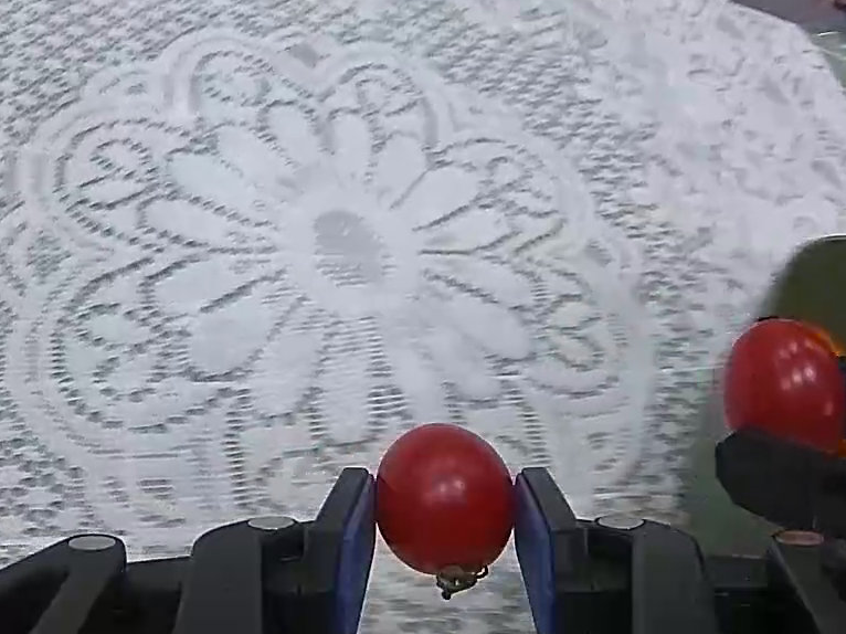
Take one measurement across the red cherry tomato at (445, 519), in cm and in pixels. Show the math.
True size: about 2.9 cm
Opposite edges: (445, 424), (445, 577)
Size in the image = 577 - 424 = 153 px
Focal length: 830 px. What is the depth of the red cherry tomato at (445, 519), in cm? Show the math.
Distance from the camera = focal length * true size / size in the image = 830 * 2.9 / 153 = 15.7 cm
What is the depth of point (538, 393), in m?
0.30
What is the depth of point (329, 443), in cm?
25.7
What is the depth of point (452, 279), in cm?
31.8
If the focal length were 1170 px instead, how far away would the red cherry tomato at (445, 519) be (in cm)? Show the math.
Distance from the camera = focal length * true size / size in the image = 1170 * 2.9 / 153 = 22.2 cm
